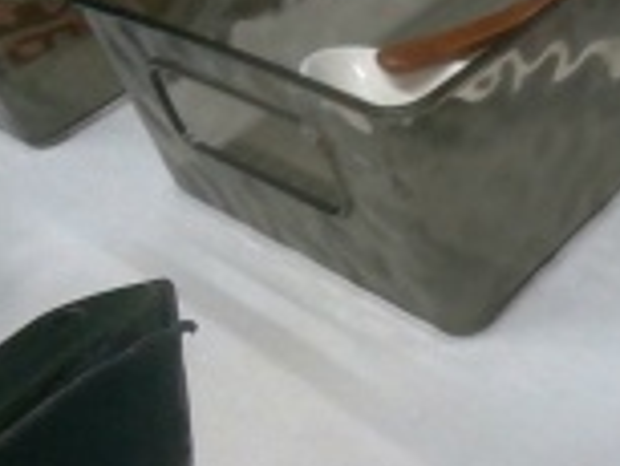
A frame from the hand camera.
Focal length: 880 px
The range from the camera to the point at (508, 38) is 20 cm.
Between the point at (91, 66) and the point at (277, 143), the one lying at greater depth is the point at (91, 66).
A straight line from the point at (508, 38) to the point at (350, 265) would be 9 cm long.
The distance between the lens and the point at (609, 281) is 24 cm.
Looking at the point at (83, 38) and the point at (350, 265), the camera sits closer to the point at (350, 265).
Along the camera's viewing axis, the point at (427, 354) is 24 cm out.
